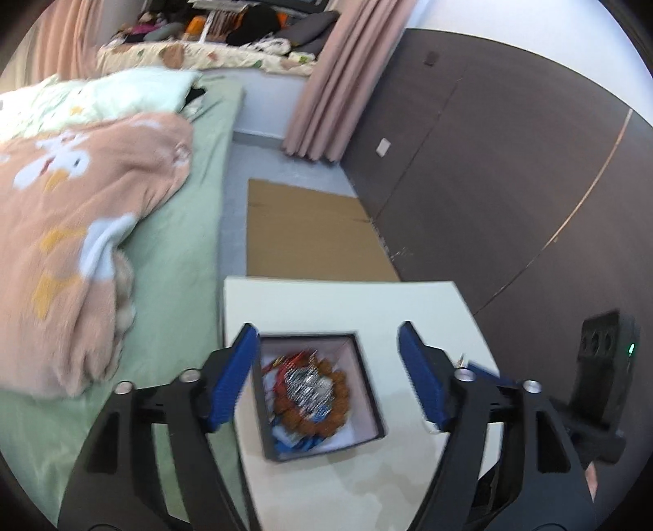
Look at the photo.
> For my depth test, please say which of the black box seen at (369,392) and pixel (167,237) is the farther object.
pixel (167,237)
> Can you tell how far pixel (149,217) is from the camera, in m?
about 0.322 m
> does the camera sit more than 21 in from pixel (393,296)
no
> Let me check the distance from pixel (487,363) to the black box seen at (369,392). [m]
about 0.307 m
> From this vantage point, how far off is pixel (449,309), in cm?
about 43.6 cm
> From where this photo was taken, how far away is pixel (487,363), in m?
about 0.372 m
